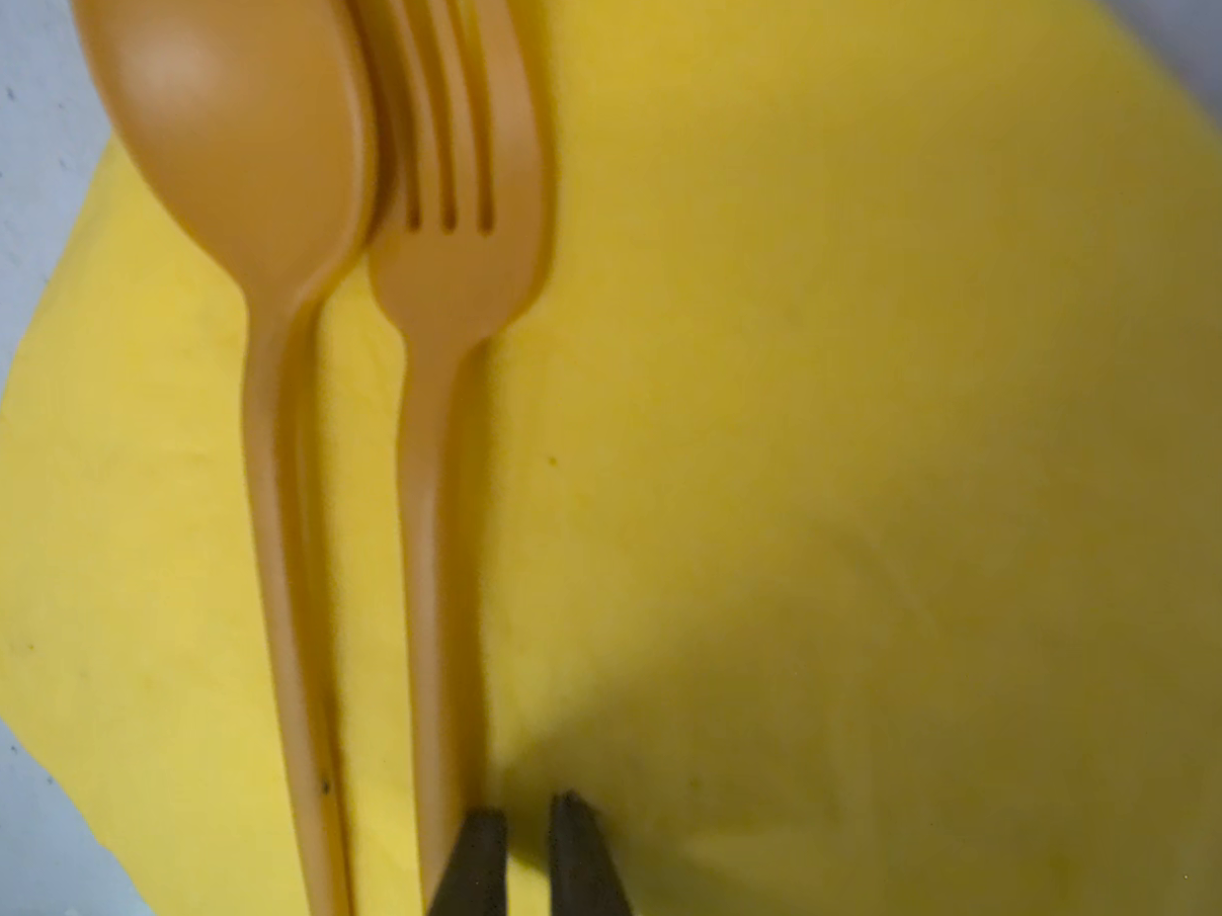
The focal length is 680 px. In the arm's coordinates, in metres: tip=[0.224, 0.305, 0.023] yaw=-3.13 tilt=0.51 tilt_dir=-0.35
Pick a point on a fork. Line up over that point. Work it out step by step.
Fork: pixel (461, 236)
Spot straight below the gripper: (523, 821)
Gap right in the image ≈ -0.006 m
Gap up in the image ≈ 0.075 m
Image right, in the arm's axes = (cos(yaw), sin(yaw)) = (cos(-3.13), sin(-3.13)) = (-1.000, -0.012)
Image up, in the arm's axes = (-sin(yaw), cos(yaw)) = (0.012, -1.000)
Move = gap right · image right + gap up · image up = -0.006 · (-1.000, -0.012) + 0.075 · (0.012, -1.000) = (0.007, -0.075) m
Goal = tip + move = (0.224, 0.305) + (0.007, -0.075) = (0.231, 0.230) m
Length of the move = √(0.007² + (-0.075)²) = 0.075 m
Lined up already (within 0.02 m)? 0.075 ≥ 0.02, so no
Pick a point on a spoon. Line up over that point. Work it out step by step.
Spoon: pixel (218, 33)
Spot straight below the gripper: (523, 821)
Gap right in the image ≈ -0.027 m
Gap up in the image ≈ 0.093 m
Image right, in the arm's axes = (cos(yaw), sin(yaw)) = (cos(-3.13), sin(-3.13)) = (-1.000, -0.012)
Image up, in the arm's axes = (-sin(yaw), cos(yaw)) = (0.012, -1.000)
Move = gap right · image right + gap up · image up = -0.027 · (-1.000, -0.012) + 0.093 · (0.012, -1.000) = (0.028, -0.093) m
Goal = tip + move = (0.224, 0.305) + (0.028, -0.093) = (0.252, 0.212) m
Length of the move = √(0.028² + (-0.093)²) = 0.097 m
Lined up already (within 0.02 m)? 0.097 ≥ 0.02, so no
